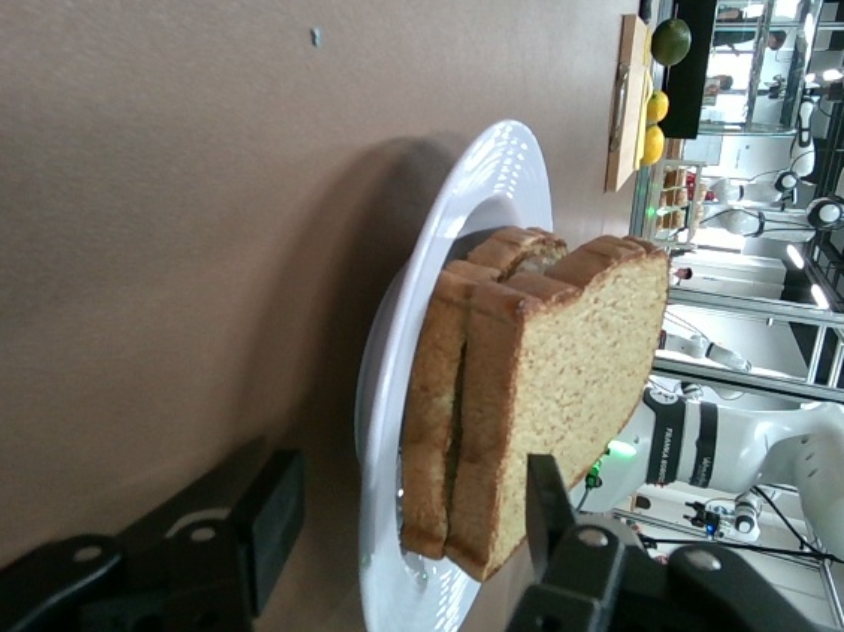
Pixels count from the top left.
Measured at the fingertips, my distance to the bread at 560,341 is 7.2 cm.
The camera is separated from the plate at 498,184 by 22.9 cm.
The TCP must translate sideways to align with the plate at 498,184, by 2.9 cm right.
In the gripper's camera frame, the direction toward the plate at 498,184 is up.
